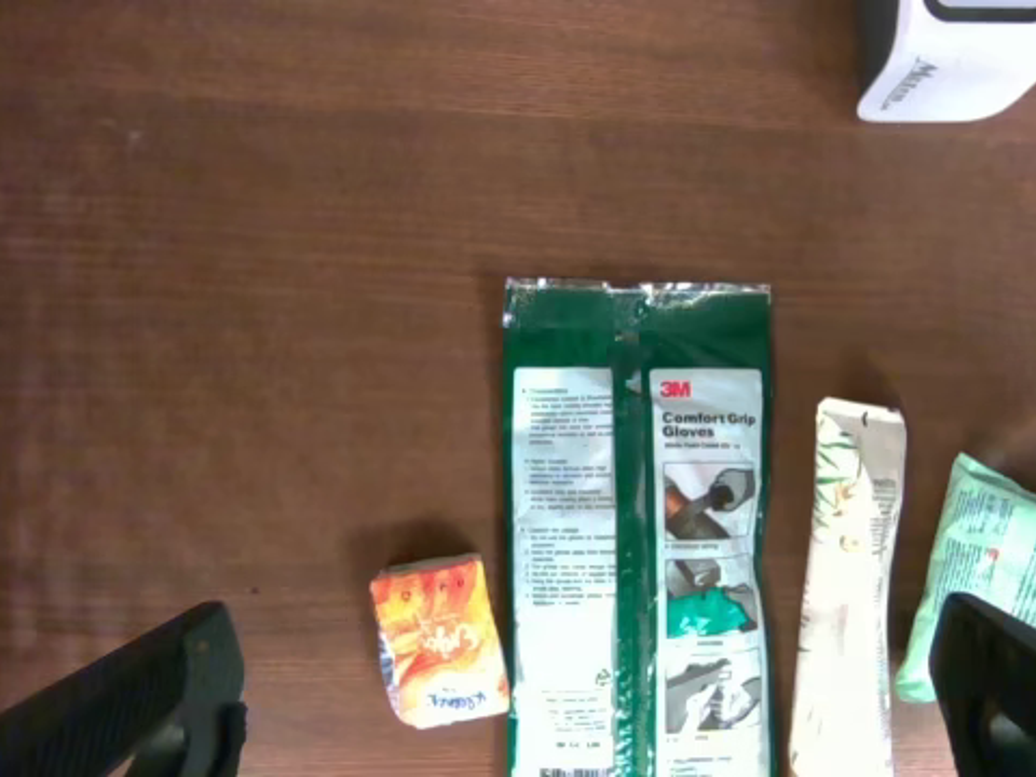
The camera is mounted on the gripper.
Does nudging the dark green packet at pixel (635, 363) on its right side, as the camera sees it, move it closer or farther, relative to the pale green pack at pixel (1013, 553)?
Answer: Farther
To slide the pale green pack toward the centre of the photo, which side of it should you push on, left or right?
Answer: Right
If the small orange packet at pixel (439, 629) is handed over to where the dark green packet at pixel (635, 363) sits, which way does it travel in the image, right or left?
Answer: Right
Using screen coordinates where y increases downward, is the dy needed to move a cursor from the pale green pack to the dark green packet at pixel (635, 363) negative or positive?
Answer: Negative
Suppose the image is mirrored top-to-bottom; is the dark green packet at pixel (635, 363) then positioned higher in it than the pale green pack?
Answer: No
